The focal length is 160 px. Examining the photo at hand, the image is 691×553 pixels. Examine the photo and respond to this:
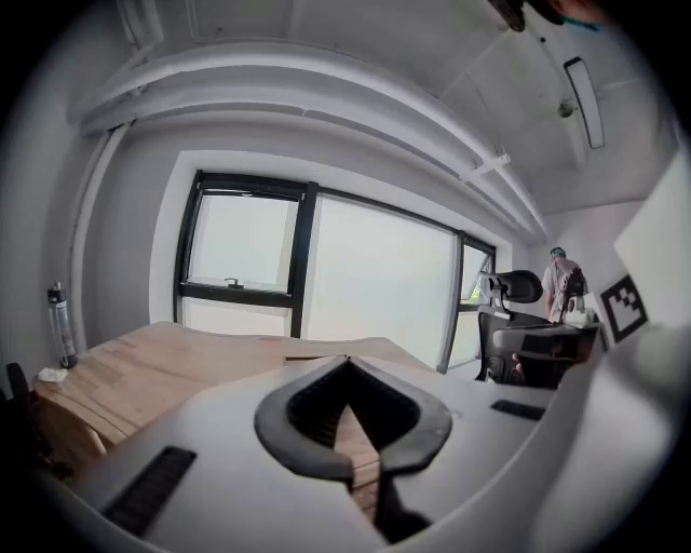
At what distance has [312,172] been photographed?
1.003 metres

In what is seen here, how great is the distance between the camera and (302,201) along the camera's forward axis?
44.45 inches

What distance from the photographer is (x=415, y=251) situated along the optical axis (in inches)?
61.14

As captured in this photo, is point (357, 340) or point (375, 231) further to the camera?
point (375, 231)

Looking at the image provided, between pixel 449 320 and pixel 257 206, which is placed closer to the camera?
pixel 257 206

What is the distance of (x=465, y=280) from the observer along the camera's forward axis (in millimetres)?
1880

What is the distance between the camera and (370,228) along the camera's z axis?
1395 millimetres

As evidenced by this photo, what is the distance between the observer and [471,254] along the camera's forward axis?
190.7cm

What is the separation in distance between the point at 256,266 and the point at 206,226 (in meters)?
0.509

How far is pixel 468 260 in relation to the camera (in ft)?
6.176

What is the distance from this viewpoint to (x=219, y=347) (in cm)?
58.3

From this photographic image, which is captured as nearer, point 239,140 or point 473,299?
point 239,140

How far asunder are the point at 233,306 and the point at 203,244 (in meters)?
0.523

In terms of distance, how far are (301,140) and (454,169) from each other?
113.9 cm

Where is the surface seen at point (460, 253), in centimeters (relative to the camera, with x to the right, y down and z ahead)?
(135.6, -27.9, 167.7)

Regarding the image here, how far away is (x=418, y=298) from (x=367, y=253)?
729mm

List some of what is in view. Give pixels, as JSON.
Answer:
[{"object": "tabletop", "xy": [139, 368]}, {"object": "bottle", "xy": [61, 324]}]

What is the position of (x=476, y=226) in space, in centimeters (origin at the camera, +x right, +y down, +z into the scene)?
(141.4, -54.6, 143.6)
